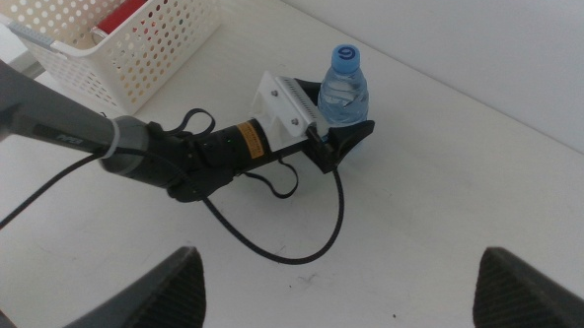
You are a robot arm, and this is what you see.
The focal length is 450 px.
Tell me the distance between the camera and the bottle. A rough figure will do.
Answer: About 52 cm.
